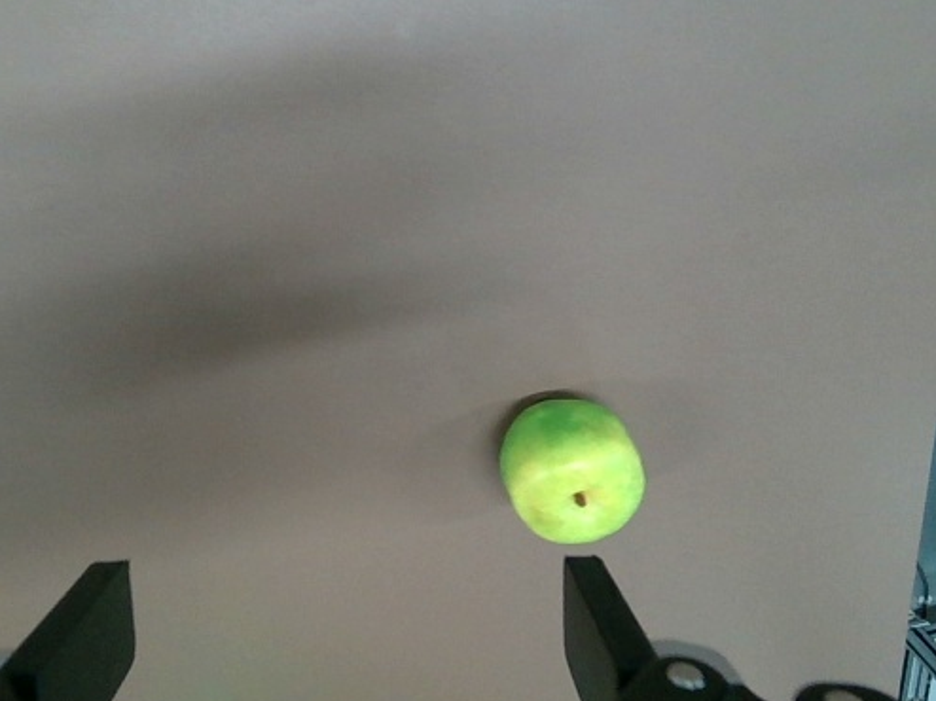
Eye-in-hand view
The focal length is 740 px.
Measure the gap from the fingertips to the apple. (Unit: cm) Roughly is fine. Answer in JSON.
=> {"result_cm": 27}
